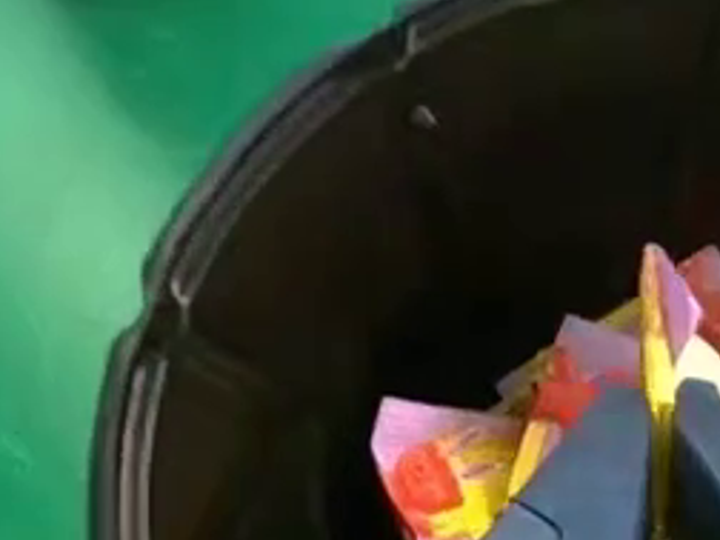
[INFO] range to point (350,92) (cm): 16.2
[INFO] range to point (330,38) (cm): 32.4
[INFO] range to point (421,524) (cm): 19.8
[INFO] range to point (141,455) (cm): 14.2
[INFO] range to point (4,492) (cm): 28.9
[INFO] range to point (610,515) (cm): 6.9
